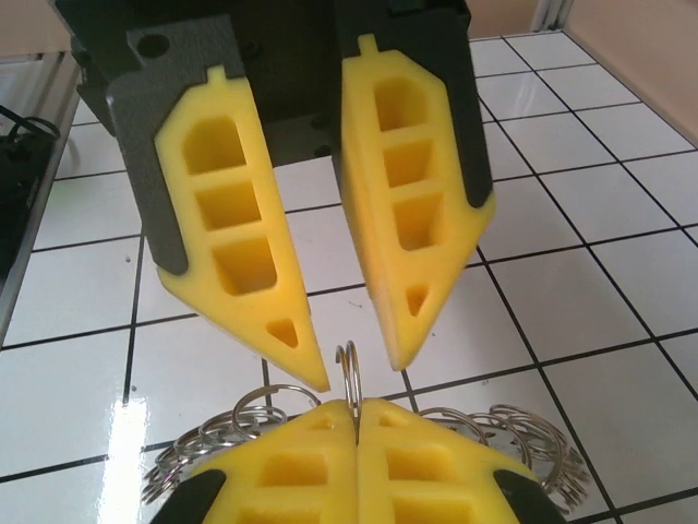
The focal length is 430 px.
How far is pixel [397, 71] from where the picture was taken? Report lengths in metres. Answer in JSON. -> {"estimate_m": 0.086}
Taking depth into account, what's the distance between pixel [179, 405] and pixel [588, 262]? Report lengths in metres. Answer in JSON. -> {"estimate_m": 0.358}
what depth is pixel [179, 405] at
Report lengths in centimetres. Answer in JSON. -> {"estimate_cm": 30.3}
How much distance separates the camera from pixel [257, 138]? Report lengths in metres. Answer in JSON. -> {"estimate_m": 0.083}
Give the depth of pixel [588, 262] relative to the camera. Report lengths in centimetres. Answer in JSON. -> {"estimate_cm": 38.2}
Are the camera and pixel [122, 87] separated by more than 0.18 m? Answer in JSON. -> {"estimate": false}
